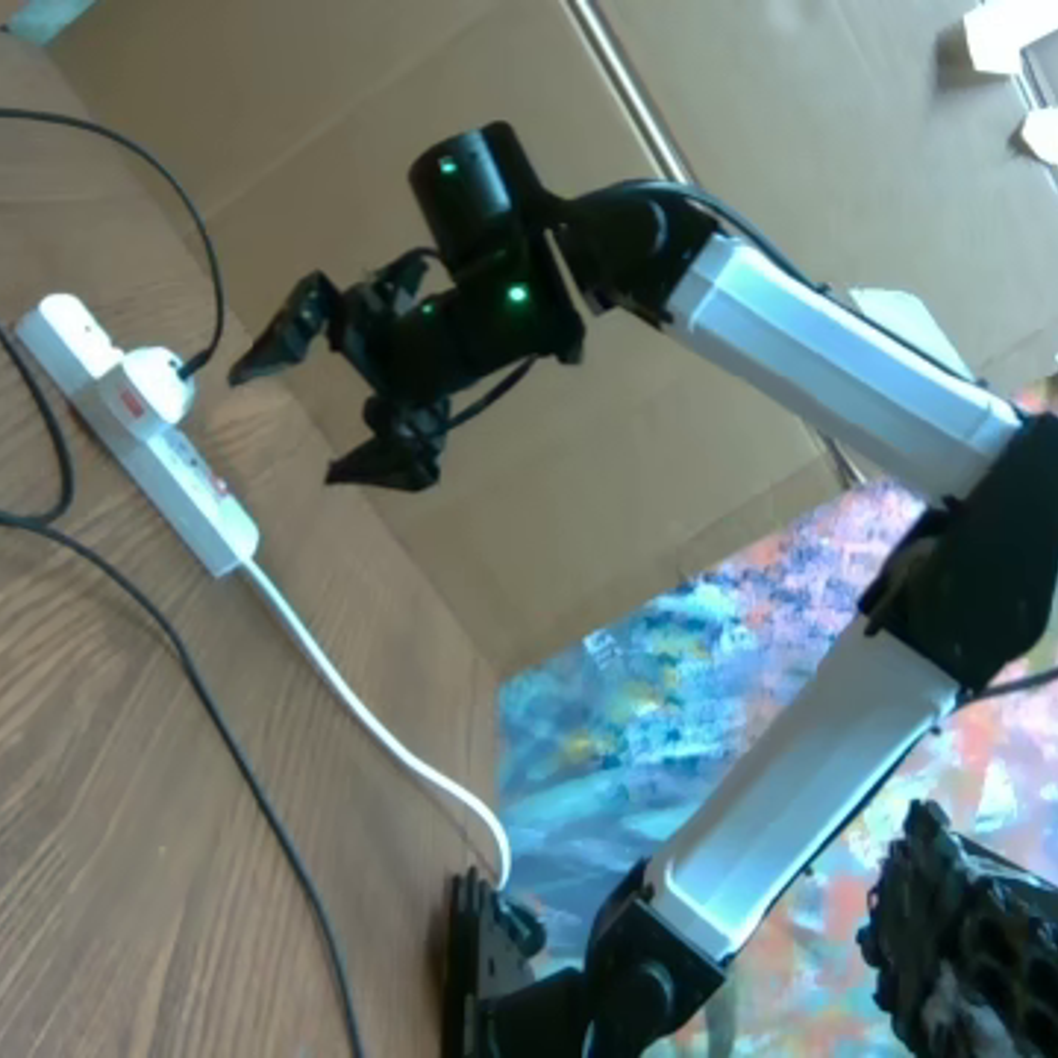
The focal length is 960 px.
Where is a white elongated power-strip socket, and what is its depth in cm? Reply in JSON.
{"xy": [124, 386], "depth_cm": 57.6}
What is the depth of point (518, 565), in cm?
105.4
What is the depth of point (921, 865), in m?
0.09
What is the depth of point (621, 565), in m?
1.05
